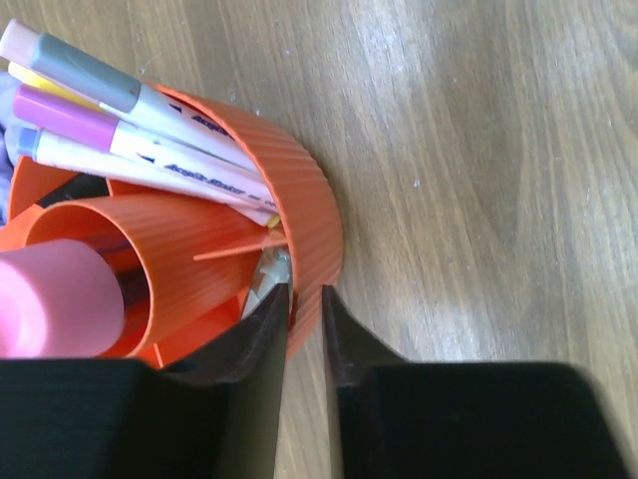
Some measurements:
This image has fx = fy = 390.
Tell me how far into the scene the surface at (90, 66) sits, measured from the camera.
The surface at (90, 66) sits about 127 millimetres away.
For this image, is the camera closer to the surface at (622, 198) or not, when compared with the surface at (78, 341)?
No
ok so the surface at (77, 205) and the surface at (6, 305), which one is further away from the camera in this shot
The surface at (77, 205), by depth.
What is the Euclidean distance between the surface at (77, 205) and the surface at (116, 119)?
Estimated: 34 millimetres.
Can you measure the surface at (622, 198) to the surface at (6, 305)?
248 millimetres
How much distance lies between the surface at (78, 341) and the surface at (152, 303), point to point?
Just about 24 millimetres.
